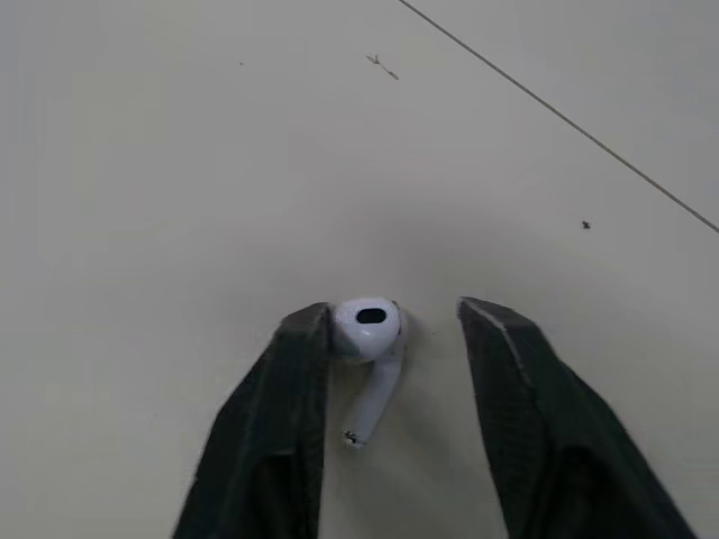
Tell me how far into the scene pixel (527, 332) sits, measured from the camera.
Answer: 7.5 cm
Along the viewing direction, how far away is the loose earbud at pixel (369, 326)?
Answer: 9.5 cm
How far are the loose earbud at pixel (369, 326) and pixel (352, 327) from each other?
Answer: 0.4 cm
